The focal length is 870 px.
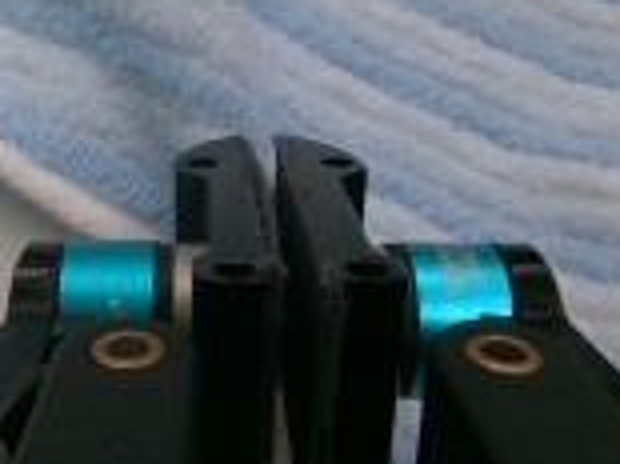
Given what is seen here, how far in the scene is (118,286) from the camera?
0.269 feet

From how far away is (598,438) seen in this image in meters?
0.07

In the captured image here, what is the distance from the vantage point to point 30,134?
0.11 meters

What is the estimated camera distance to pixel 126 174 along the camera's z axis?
113mm

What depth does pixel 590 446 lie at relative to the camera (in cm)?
6.5

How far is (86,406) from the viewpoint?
64mm

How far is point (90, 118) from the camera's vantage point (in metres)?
0.12

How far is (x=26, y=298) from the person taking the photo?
80 millimetres

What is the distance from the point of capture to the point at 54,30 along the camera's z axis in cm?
12.3
